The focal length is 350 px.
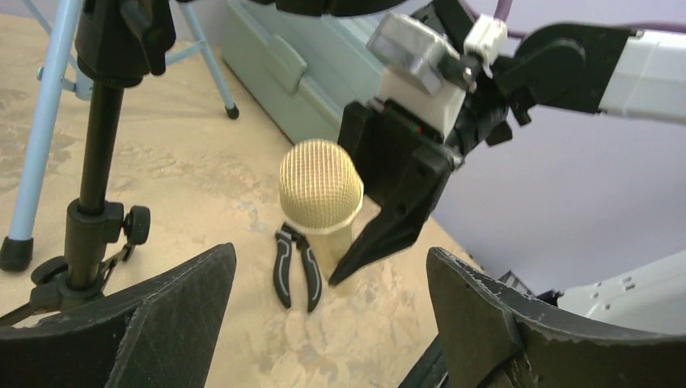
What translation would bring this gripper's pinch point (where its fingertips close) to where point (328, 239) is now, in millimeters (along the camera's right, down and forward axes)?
(-5, 2, 65)

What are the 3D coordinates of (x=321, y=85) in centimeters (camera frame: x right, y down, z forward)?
(-4.1, -17.3, 54.7)

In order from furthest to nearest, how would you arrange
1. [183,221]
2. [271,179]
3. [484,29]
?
[271,179] → [183,221] → [484,29]

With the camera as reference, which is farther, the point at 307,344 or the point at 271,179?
the point at 271,179

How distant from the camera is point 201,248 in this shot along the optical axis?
379 mm

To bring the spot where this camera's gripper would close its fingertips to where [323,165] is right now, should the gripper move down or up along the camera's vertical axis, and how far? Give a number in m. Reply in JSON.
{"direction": "up", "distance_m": 0.040}

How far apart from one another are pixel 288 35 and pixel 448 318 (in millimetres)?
560

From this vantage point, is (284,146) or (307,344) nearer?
(307,344)

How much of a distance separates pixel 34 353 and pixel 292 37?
0.59 m

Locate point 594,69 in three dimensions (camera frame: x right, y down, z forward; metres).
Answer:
(0.168, -0.086, 0.235)

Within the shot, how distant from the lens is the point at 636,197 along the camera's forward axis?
1.757 feet

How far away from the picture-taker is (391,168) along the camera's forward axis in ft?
0.84

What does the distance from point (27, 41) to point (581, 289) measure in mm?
746

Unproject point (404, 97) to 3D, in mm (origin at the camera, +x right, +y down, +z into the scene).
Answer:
(38, -64, 228)

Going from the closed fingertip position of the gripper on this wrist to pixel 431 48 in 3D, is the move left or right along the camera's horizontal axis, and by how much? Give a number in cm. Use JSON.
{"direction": "right", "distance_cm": 5.1}

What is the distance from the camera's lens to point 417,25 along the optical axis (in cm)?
18.6

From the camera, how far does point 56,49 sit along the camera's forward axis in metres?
0.27

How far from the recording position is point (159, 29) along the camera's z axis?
0.11 meters

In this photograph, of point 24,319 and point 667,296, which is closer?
point 24,319

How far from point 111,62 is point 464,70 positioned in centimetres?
15.9

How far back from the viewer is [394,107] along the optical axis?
23.6 centimetres

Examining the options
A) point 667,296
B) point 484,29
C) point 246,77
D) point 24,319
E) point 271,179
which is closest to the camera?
point 484,29

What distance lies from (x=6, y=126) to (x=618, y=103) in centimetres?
56.1

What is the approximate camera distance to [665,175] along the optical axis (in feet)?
1.67

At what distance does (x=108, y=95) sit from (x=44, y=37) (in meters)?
0.52

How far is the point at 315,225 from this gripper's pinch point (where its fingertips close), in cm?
3.9

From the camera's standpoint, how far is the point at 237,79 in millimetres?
680
